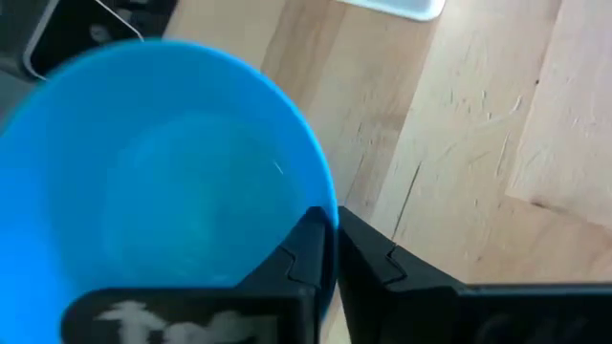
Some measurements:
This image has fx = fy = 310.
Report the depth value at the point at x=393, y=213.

12 cm

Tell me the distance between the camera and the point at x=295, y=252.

7 cm

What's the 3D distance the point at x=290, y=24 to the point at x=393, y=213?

10 cm

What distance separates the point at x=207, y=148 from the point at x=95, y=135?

4 cm

